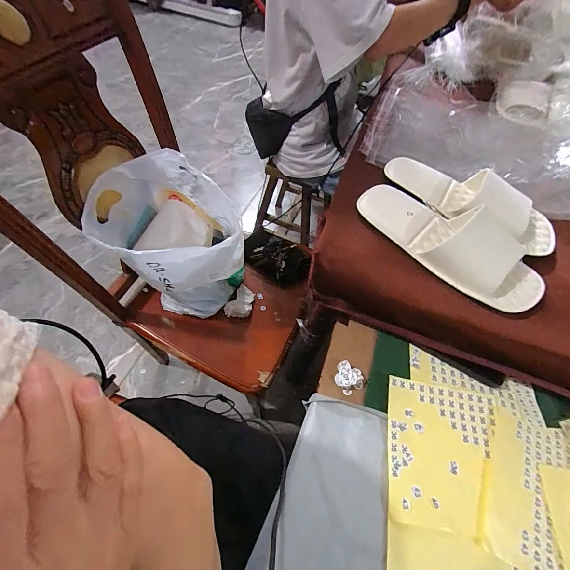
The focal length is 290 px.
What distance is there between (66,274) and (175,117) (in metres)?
1.847

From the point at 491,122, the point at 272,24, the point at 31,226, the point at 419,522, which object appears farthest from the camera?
the point at 272,24

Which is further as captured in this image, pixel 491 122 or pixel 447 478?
pixel 491 122

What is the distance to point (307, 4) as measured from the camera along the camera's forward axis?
2.046 feet

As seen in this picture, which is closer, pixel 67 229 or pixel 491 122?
pixel 491 122

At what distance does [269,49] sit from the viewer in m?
0.780

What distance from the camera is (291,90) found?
747 mm

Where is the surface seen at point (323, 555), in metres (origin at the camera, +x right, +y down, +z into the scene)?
(0.043, 0.304, 0.328)

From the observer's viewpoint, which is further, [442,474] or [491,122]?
[491,122]

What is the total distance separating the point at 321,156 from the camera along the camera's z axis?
865mm

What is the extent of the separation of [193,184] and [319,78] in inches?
16.25

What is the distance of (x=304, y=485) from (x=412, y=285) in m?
0.304

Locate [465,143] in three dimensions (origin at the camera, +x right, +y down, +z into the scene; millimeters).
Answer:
(361, -283, 583)

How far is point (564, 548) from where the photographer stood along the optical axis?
0.346 meters

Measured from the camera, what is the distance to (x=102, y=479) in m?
0.140

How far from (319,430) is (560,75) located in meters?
1.008

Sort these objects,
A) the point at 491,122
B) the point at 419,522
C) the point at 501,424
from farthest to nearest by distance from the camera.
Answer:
the point at 491,122, the point at 501,424, the point at 419,522

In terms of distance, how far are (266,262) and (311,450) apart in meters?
0.492

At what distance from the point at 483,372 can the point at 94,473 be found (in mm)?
493

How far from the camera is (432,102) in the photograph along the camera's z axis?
64.7cm

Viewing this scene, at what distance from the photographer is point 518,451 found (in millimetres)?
395

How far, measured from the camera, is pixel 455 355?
1.455ft

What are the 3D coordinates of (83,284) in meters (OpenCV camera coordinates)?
(-0.404, 0.000, 0.583)
